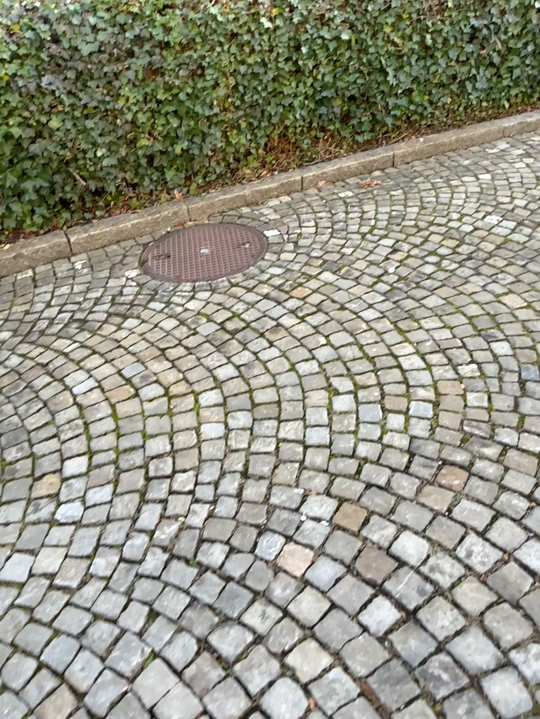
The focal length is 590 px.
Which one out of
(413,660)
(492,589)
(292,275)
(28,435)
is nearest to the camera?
(413,660)

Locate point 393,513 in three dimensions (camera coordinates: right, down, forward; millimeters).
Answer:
(386, 502, 1838)

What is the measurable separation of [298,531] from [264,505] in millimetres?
150

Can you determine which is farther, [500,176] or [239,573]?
[500,176]

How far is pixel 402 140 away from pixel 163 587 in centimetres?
385

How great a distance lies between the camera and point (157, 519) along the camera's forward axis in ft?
6.25

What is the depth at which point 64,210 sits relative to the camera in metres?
3.74

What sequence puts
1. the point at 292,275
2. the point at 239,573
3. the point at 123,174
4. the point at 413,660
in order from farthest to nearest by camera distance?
the point at 123,174
the point at 292,275
the point at 239,573
the point at 413,660

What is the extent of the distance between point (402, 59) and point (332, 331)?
8.56 ft

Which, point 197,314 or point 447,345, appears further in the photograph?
point 197,314

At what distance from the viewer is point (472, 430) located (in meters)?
2.12

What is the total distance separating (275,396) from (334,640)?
1.01m

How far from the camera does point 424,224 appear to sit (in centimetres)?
352

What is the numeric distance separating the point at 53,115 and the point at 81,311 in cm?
123

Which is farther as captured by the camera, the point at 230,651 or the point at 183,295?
the point at 183,295

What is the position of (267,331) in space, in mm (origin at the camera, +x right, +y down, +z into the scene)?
(-7, -94, 2732)

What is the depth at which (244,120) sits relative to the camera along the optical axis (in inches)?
154

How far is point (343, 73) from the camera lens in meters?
4.07

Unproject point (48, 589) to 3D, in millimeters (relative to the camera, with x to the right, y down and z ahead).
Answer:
(-655, 707, 1765)

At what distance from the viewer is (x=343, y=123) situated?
424 cm

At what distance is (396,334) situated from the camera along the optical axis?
104 inches

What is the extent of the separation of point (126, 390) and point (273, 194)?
2083 millimetres

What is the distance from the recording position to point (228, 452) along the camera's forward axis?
212 centimetres
